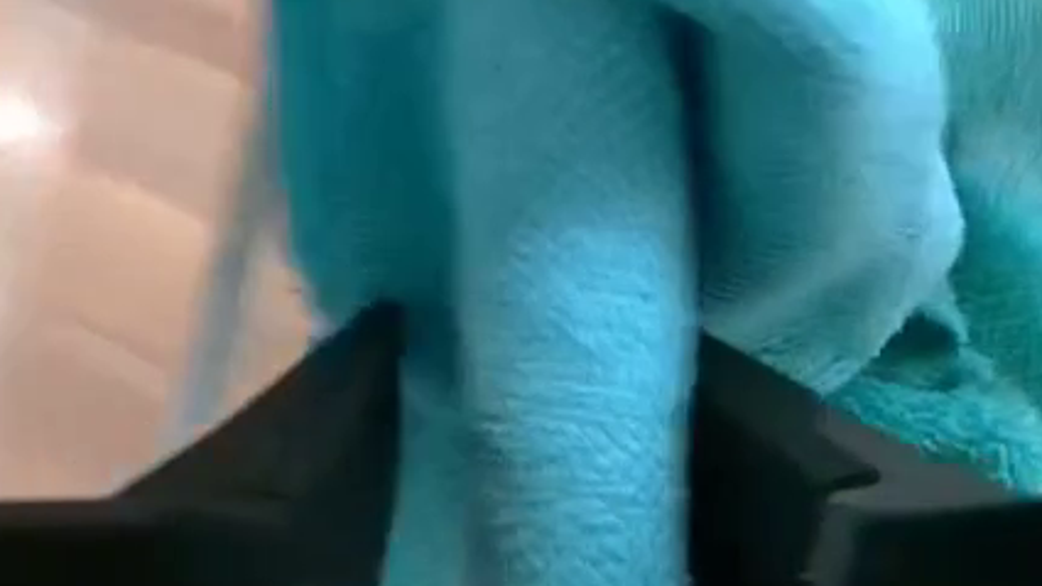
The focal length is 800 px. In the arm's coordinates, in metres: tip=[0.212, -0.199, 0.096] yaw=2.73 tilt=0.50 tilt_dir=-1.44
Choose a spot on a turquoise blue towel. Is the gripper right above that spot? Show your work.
Turquoise blue towel: at (628, 199)
Going straight down, the gripper lands at: (519, 336)
Error right in the image ≈ 0.016 m
Error up in the image ≈ 0.017 m
Image right, in the arm's axes = (cos(yaw), sin(yaw)) = (cos(2.73), sin(2.73)) = (-0.916, 0.400)
Image up, in the arm's axes = (-sin(yaw), cos(yaw)) = (-0.400, -0.916)
Move = error right × image right + error up × image up = 0.016 × (-0.916, 0.400) + 0.017 × (-0.400, -0.916) = (-0.021, -0.009) m
Target = tip + move = (0.212, -0.199) + (-0.021, -0.009) = (0.191, -0.208) m
Distance to move = √((-0.021)² + (-0.009)²) = 0.023 m
Lined up (within 0.02 m)? 0.023 ≥ 0.02, so no
